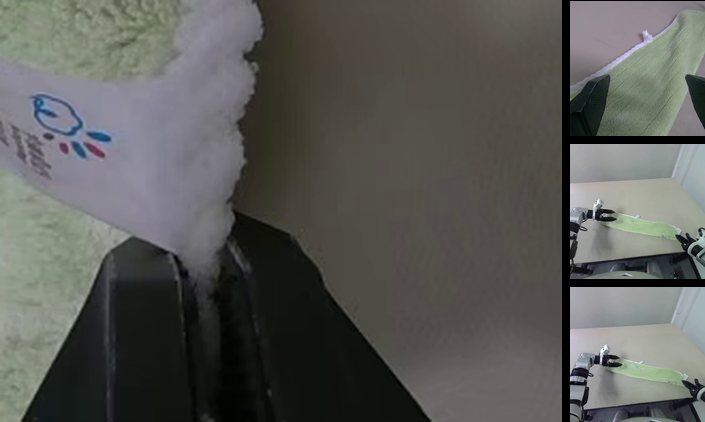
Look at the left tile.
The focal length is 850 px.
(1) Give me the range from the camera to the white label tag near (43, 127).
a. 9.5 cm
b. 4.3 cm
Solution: a. 9.5 cm
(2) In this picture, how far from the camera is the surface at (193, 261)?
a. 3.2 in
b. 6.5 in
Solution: a. 3.2 in
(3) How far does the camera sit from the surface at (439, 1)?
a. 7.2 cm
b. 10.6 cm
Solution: b. 10.6 cm
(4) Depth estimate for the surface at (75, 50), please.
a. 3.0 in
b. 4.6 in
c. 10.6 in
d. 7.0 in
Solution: b. 4.6 in
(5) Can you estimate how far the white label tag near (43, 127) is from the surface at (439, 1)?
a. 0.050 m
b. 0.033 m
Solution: a. 0.050 m
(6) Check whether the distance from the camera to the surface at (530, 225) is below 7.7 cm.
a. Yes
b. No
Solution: b. No
